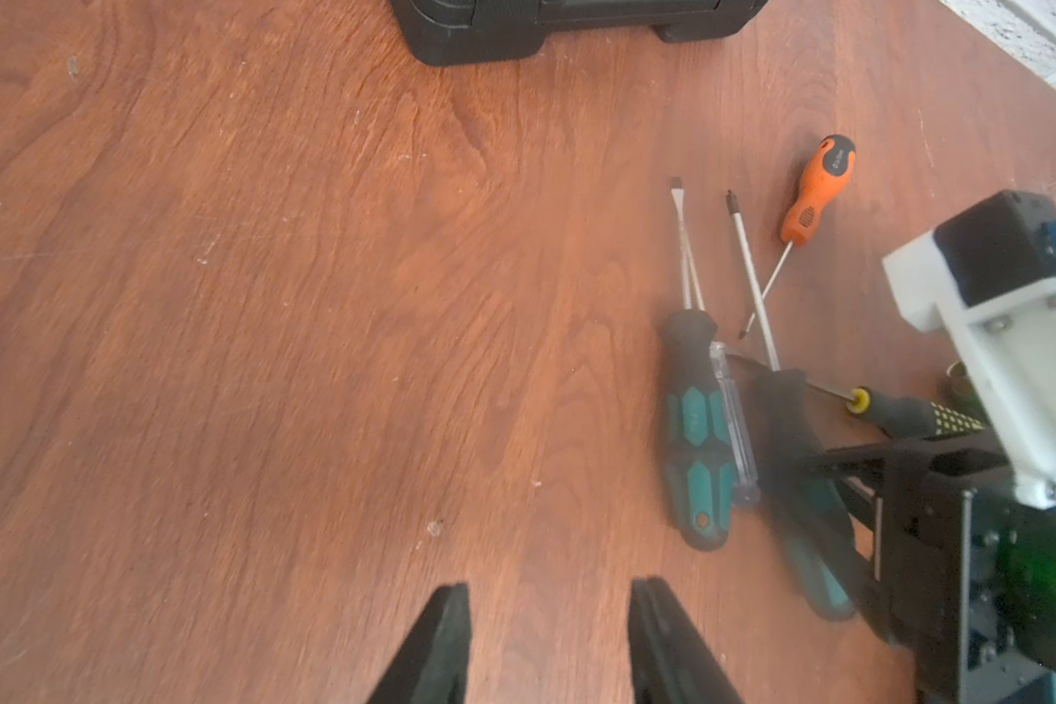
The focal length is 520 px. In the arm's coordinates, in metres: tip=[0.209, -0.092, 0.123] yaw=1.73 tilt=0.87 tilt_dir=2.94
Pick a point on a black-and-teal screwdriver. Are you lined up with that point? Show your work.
Black-and-teal screwdriver: at (700, 472)
Where the gripper would land if lowered straight down: (437, 538)
Error right in the image ≈ 0.106 m
Error up in the image ≈ 0.023 m
Image right, in the arm's axes = (cos(yaw), sin(yaw)) = (cos(1.73), sin(1.73)) = (-0.159, 0.987)
Image up, in the arm's axes = (-sin(yaw), cos(yaw)) = (-0.987, -0.159)
Move = error right * image right + error up * image up = 0.106 * (-0.159, 0.987) + 0.023 * (-0.987, -0.159) = (-0.040, 0.101) m
Target = tip + move = (0.209, -0.092) + (-0.040, 0.101) = (0.169, 0.009) m
Distance to move = sqrt((-0.040)^2 + 0.101^2) = 0.109 m
Lined up (within 0.02 m)? 0.109 >= 0.02, so no
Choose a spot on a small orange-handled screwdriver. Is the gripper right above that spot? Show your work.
Small orange-handled screwdriver: at (828, 171)
Where the gripper would land if lowered straight down: (437, 538)
Error right in the image ≈ 0.224 m
Error up in the image ≈ 0.191 m
Image right, in the arm's axes = (cos(yaw), sin(yaw)) = (cos(1.73), sin(1.73)) = (-0.159, 0.987)
Image up, in the arm's axes = (-sin(yaw), cos(yaw)) = (-0.987, -0.159)
Move = error right * image right + error up * image up = 0.224 * (-0.159, 0.987) + 0.191 * (-0.987, -0.159) = (-0.224, 0.191) m
Target = tip + move = (0.209, -0.092) + (-0.224, 0.191) = (-0.015, 0.099) m
Distance to move = sqrt((-0.224)^2 + 0.191^2) = 0.294 m
Lined up (within 0.02 m)? 0.294 >= 0.02, so no
